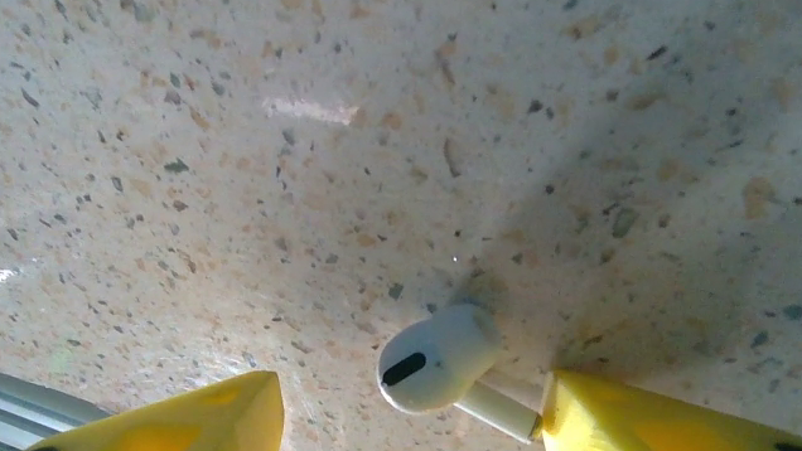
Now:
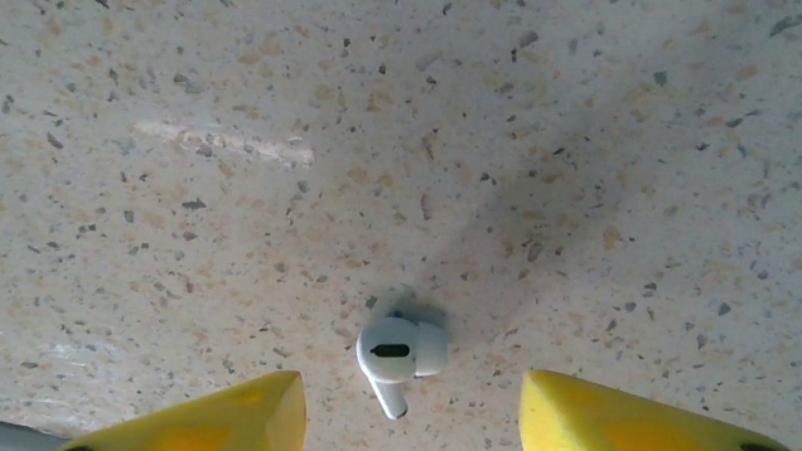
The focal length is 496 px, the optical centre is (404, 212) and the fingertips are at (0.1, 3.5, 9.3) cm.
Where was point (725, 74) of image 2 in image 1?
out of view
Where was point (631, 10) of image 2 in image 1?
out of view
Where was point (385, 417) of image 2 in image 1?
[431, 434]
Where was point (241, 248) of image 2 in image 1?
[235, 220]
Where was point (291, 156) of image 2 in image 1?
[269, 96]
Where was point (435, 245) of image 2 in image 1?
[472, 213]
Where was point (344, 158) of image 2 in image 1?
[333, 92]
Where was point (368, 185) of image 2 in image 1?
[370, 130]
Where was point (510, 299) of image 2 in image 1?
[588, 293]
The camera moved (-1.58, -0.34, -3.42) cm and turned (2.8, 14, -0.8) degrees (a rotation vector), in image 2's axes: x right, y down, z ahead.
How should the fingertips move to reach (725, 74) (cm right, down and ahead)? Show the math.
In image 1: out of view, so can't triangulate
Depth: about 8.9 cm
Right of the camera = (x - centre x) * depth / focal length = (725 - 404) * 8.9 / 496 = 5.8 cm
Down from the camera = (y - centre y) * depth / focal length = (74 - 212) * 8.9 / 496 = -2.5 cm
From the fingertips = (right, down, depth) - fingertips = (5.8, -2.5, 8.9) - (0.1, 3.5, 9.3) = (5.7, -6.0, -0.4) cm
Between the fingers? no
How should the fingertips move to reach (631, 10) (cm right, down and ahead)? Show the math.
In image 1: out of view, so can't triangulate
Depth: about 8.6 cm
Right of the camera = (x - centre x) * depth / focal length = (631 - 404) * 8.6 / 496 = 3.9 cm
Down from the camera = (y - centre y) * depth / focal length = (10 - 212) * 8.6 / 496 = -3.5 cm
From the fingertips = (right, down, depth) - fingertips = (3.9, -3.5, 8.6) - (0.1, 3.5, 9.3) = (3.8, -7.0, -0.7) cm
Between the fingers? no
